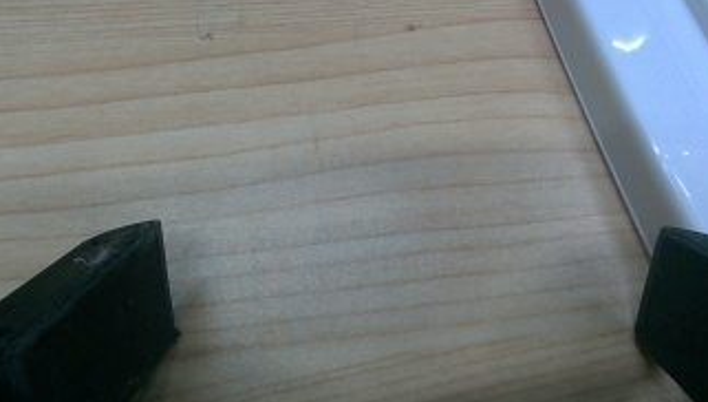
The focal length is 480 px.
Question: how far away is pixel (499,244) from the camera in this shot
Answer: ~10.4 cm.

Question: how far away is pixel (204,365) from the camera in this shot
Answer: ~9.2 cm.

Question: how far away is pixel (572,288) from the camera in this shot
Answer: ~9.9 cm.

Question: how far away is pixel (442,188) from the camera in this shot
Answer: ~11.0 cm.

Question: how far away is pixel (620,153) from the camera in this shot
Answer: ~11.1 cm.

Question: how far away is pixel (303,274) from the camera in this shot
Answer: ~10.0 cm.

